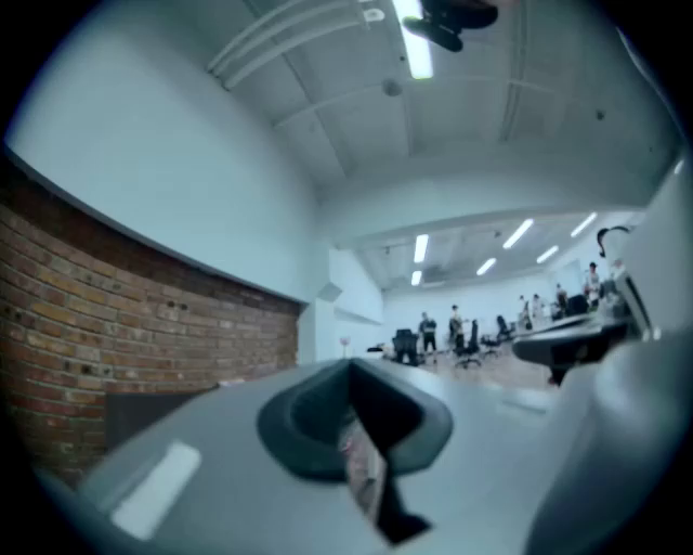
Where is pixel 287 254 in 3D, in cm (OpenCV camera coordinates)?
(-51.6, -20.3, 135.1)

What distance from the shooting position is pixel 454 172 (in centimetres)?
153.2

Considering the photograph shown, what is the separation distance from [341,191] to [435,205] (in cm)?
118.4

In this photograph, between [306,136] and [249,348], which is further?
[306,136]

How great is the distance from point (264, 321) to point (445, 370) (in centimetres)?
393.5

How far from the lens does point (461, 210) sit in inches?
54.73

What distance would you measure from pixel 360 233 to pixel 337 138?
124.2cm

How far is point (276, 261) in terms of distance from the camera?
3.966 feet

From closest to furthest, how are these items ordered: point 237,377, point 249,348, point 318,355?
1. point 237,377
2. point 249,348
3. point 318,355

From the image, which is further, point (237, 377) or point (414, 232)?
point (414, 232)

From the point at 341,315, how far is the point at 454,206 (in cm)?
216.3

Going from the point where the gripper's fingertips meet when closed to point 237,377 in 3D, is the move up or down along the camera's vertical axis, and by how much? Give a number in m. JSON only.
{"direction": "down", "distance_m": 0.576}

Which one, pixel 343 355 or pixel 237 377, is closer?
pixel 237 377

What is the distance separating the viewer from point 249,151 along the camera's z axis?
975 mm

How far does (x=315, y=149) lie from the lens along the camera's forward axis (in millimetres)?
1630

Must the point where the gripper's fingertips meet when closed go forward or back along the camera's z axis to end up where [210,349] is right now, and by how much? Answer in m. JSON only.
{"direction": "forward", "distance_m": 0.601}

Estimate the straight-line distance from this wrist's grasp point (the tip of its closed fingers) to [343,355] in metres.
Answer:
2.168

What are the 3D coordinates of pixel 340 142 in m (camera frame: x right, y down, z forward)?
(-0.085, -1.677, 1.683)

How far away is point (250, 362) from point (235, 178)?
1252 mm

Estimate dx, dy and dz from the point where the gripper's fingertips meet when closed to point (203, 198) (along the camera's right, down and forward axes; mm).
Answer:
(-786, -479, 547)

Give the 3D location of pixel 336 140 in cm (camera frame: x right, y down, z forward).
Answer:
(-13.4, -164.4, 161.1)

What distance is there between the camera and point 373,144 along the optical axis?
1.728m

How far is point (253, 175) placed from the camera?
3.374 ft

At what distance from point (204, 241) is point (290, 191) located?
1.093 metres

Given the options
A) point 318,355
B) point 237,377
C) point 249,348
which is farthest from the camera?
point 318,355

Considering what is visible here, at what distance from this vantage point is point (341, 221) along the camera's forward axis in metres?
1.849

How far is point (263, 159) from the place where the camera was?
1.130 metres
